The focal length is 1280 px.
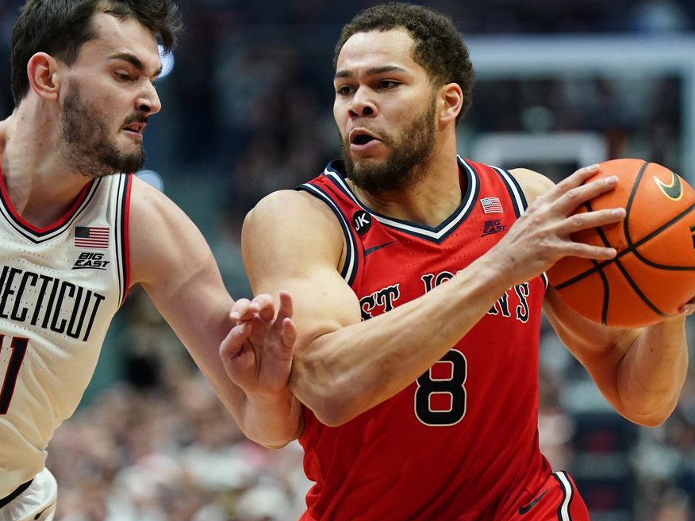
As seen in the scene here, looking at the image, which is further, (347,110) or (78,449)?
(78,449)

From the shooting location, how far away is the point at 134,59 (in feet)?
15.2

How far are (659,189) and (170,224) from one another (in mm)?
1786

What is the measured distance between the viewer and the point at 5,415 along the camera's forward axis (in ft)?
14.7

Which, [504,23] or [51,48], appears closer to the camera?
[51,48]

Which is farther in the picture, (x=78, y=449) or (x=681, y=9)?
(x=681, y=9)

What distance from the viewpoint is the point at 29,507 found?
4.73 meters

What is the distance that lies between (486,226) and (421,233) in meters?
0.25

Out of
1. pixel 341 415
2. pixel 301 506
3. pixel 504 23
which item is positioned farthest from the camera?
pixel 504 23

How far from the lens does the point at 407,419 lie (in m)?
4.50

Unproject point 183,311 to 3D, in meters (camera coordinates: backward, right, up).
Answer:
(-4.84, -0.62, -0.19)

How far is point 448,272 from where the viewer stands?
4.58m

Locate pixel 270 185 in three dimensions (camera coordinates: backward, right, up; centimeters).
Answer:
(-1577, -95, 92)

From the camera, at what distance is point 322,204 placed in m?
4.64

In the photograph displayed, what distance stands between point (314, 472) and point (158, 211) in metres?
1.14

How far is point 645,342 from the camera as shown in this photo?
485 centimetres

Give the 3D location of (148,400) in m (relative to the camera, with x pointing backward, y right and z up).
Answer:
(-13.59, -2.12, -1.49)

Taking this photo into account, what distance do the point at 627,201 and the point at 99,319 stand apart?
1910mm

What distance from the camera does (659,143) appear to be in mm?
14304

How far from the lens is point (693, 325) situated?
50.1 feet

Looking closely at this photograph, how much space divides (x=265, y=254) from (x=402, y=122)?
0.70 m

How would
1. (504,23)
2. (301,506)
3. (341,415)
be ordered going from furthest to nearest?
(504,23) > (301,506) > (341,415)

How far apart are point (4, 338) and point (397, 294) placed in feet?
4.55
